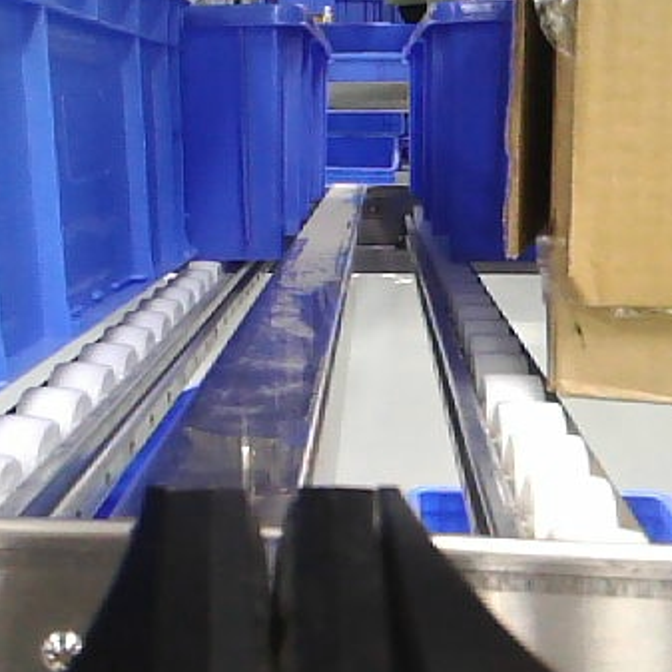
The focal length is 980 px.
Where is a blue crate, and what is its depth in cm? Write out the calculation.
Location: (256, 60)
Edges: (255, 6), (255, 258)
Apparent size = 258 − 6 = 252 px
Actual size ≈ 16.8 cm
Depth = focal length × actual size ÷ apparent size = 980 × 16.8 ÷ 252 = 65.3 cm
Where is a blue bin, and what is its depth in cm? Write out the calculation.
Location: (459, 50)
Edges: (452, 254), (460, 0)
Apparent size = √((460 − 452)² + (254 − 0)²) = 254 px
Actual size ≈ 17.0 cm
Depth = focal length × actual size ÷ apparent size = 980 × 17.0 ÷ 254 = 65.6 cm
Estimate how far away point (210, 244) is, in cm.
67.5
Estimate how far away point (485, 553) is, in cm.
19.6
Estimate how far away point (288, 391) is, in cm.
31.6
